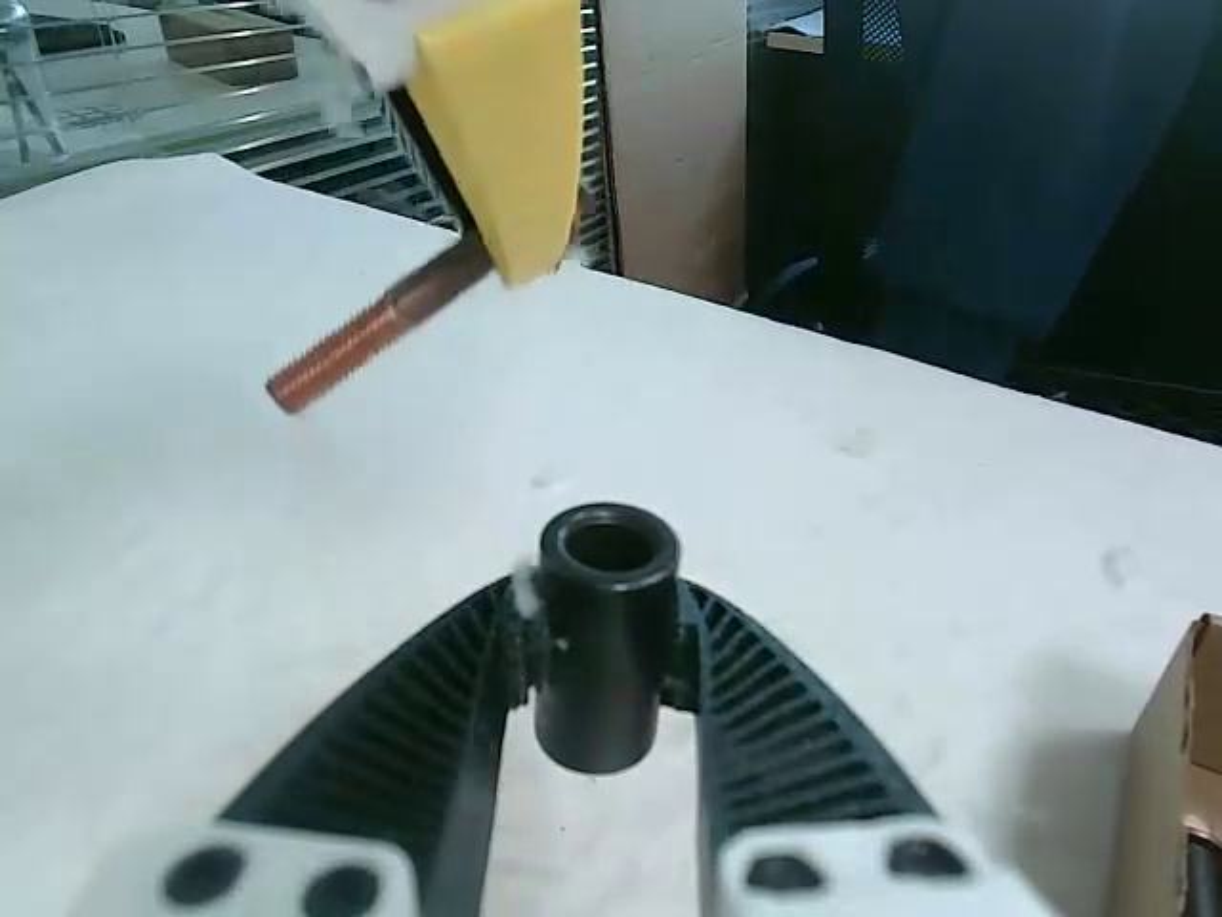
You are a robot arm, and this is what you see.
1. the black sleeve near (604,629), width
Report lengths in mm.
20 millimetres
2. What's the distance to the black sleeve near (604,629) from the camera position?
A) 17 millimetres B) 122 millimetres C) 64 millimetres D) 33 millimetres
B
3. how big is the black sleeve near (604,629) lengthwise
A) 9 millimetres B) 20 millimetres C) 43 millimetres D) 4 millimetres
C
